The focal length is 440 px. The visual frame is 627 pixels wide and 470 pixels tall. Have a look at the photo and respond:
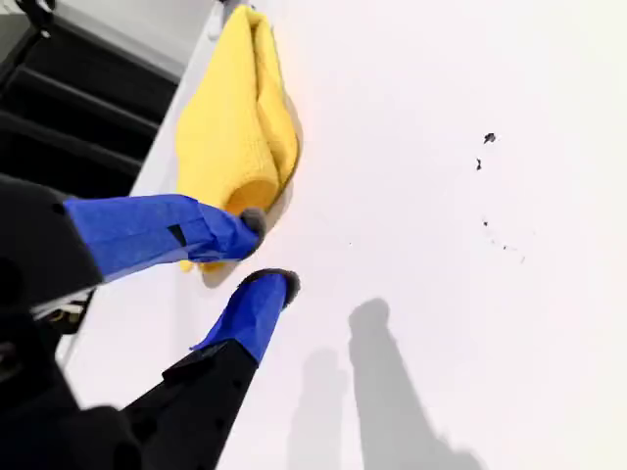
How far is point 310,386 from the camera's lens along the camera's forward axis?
18.1 centimetres

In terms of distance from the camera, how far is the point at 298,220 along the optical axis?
234 mm

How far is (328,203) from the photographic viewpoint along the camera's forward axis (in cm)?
21.4

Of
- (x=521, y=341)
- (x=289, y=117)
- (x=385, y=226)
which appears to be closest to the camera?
(x=521, y=341)

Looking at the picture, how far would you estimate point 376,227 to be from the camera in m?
0.179

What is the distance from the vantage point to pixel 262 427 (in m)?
0.199

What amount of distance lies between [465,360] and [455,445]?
23 mm

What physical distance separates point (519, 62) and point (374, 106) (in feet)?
0.241

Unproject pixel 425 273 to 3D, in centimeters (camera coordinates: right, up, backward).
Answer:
(3.7, -1.3, -15.0)

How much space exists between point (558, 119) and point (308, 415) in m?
0.136

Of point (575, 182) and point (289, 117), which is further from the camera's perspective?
point (289, 117)

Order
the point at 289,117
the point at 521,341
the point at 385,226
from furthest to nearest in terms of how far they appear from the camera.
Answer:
the point at 289,117 > the point at 385,226 > the point at 521,341

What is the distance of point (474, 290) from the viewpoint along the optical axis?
133 millimetres

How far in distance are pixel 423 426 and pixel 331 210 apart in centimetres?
10.7

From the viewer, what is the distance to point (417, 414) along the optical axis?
0.135m

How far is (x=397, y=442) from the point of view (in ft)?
0.452

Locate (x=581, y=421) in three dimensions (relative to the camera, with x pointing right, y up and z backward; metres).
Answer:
(0.060, -0.042, -0.100)

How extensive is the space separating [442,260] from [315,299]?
0.069m

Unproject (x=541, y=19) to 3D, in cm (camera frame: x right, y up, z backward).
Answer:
(7.3, 7.0, -14.5)

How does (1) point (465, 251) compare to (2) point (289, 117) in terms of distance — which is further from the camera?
(2) point (289, 117)

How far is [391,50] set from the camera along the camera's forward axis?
21.4cm

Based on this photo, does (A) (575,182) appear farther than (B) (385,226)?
No

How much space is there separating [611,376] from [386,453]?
71 millimetres
